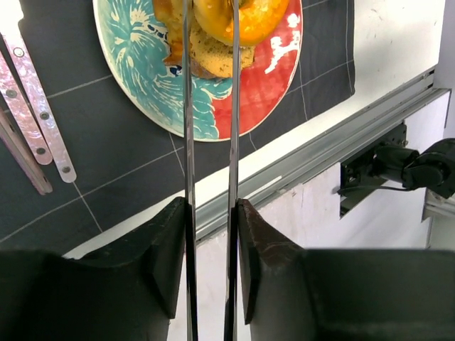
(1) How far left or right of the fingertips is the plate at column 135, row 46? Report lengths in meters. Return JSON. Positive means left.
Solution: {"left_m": 0.068}
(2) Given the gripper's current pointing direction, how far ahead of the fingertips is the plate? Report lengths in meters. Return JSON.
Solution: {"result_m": 0.144}
